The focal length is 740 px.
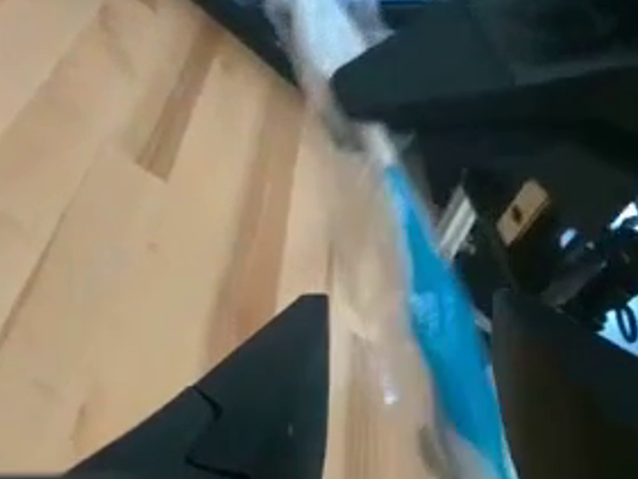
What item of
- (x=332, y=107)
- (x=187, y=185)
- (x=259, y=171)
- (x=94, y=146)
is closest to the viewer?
(x=332, y=107)

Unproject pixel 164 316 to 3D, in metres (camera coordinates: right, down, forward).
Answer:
(-0.077, 0.038, 0.376)

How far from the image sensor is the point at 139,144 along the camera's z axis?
1.434 ft

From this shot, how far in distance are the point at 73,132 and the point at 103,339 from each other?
0.125 metres

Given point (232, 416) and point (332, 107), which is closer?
point (232, 416)

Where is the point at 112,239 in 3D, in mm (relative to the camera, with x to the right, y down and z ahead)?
(-105, -1, 380)

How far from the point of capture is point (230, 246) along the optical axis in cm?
44.6

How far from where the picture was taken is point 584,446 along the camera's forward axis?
0.076m

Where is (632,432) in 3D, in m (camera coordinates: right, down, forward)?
(0.028, 0.017, 0.066)

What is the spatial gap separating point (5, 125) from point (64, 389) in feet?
0.462

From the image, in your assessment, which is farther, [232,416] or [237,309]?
[237,309]

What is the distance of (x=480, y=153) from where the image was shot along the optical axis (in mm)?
168

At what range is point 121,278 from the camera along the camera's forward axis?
14.55 inches

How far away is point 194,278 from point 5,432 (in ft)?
0.462

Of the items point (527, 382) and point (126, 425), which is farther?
point (126, 425)

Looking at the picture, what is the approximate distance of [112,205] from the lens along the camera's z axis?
39.4 centimetres

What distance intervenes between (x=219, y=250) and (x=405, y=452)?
16.7 centimetres

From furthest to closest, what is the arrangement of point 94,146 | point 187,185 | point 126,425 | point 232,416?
point 187,185, point 94,146, point 126,425, point 232,416

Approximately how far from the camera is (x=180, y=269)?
0.405 meters

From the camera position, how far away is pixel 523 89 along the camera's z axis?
5.85 inches

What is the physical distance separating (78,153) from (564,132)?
296mm

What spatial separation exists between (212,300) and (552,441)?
335mm

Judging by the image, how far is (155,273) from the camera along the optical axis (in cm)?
38.8
